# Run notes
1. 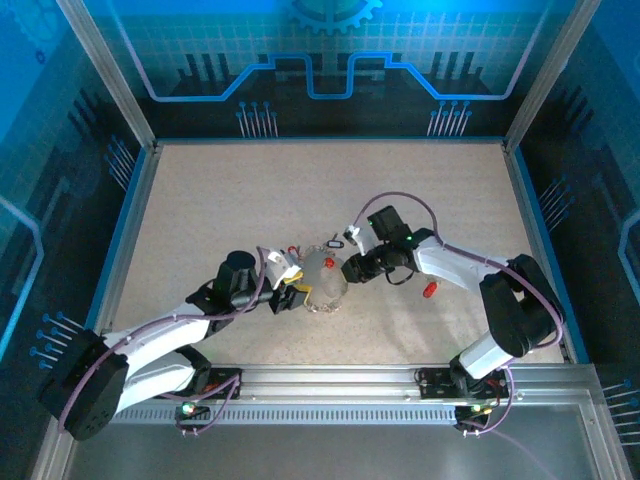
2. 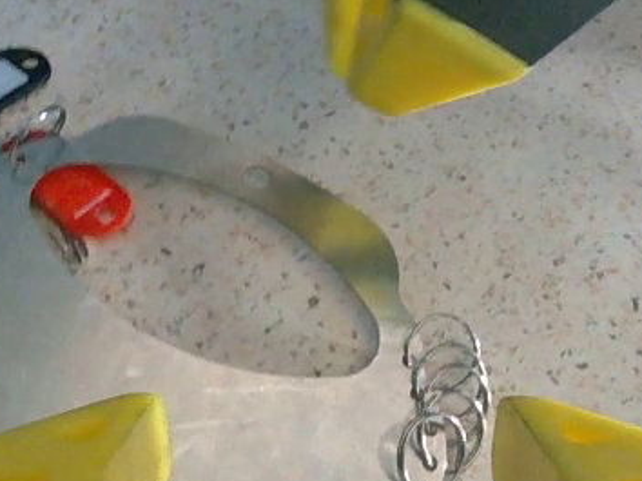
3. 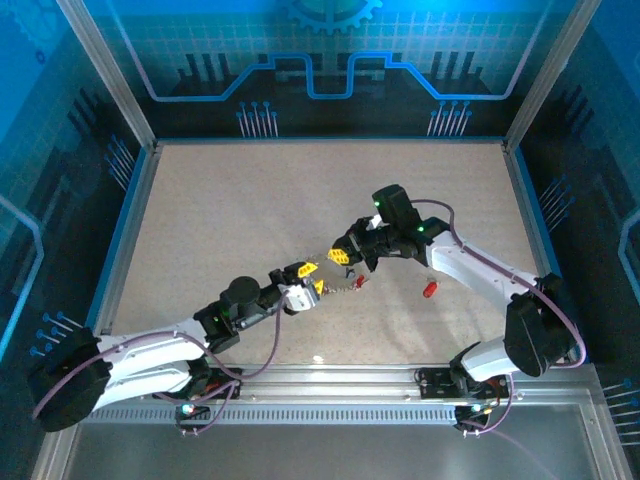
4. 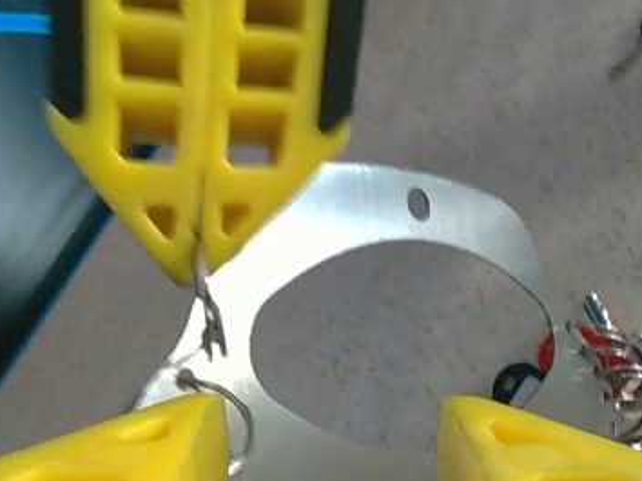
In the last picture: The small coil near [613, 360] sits 18.7 cm from the gripper's fingertips.
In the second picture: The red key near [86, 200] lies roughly 14.9 cm from the fingertips.
